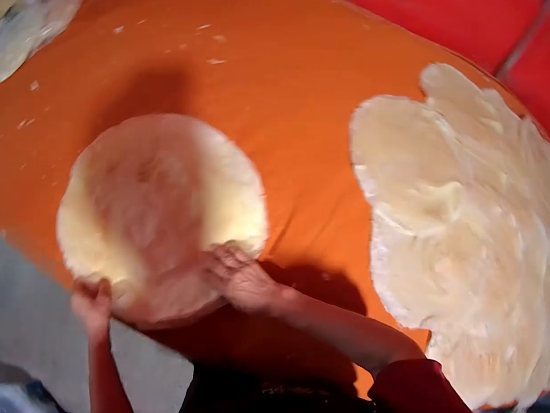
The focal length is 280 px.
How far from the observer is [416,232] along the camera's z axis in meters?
0.549

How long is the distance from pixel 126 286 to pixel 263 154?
1.204ft

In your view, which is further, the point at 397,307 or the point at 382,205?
the point at 382,205

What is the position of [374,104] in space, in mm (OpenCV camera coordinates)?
(265, -257, 648)

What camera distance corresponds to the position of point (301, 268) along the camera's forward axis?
1.608 ft

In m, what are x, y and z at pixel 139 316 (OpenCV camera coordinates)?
(-0.207, 0.179, 0.372)

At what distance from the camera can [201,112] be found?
585 millimetres

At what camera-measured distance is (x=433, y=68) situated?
29.72 inches

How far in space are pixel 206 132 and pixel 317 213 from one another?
0.264m

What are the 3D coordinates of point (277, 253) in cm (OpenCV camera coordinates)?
(0.6, 8.4, 49.2)

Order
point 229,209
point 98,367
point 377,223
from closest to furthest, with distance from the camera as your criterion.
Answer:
point 98,367 → point 229,209 → point 377,223

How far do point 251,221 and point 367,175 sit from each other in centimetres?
27.8

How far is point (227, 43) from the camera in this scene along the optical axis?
658 millimetres

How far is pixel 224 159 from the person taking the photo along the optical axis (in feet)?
1.549

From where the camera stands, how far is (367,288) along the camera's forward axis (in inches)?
19.74

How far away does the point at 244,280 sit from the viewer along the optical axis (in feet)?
1.281

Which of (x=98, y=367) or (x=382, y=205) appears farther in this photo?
(x=382, y=205)

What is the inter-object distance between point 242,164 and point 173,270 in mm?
218

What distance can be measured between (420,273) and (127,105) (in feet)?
2.491

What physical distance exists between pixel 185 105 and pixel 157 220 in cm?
29.6

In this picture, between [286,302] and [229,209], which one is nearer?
[286,302]

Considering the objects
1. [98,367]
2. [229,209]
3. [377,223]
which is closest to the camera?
[98,367]

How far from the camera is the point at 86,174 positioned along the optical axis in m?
0.427
